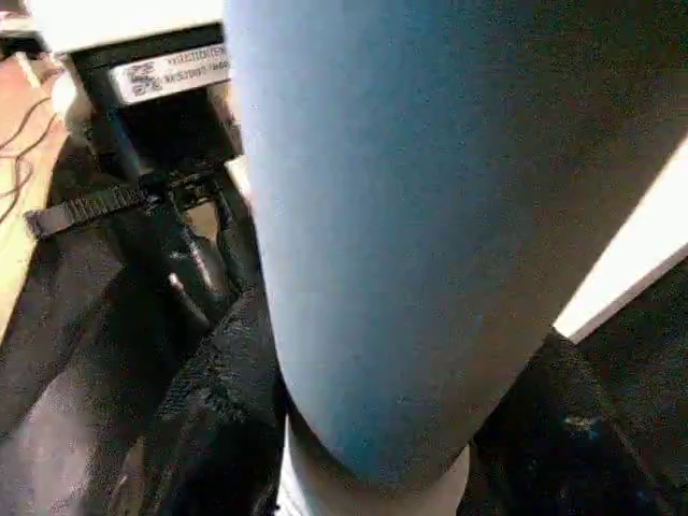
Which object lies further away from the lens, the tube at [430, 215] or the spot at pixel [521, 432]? the spot at pixel [521, 432]
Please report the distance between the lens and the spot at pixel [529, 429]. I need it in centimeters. Looks like 7.0 cm.
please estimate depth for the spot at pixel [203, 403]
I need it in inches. 2.6 in.
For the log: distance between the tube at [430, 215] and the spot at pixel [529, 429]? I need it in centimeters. Straight line: 4.7 cm.
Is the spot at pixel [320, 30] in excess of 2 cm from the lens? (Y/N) Y.
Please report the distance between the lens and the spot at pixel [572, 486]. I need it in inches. 2.5 in, roughly.
